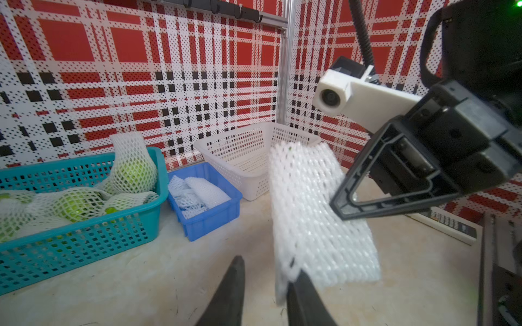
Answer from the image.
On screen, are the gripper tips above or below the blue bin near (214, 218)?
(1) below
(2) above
1
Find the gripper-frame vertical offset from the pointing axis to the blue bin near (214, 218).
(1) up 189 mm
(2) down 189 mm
2
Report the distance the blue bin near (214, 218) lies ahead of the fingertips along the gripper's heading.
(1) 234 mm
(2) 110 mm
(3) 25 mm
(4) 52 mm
1
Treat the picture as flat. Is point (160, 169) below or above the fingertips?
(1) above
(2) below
1
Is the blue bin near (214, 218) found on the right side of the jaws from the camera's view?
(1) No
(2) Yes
1
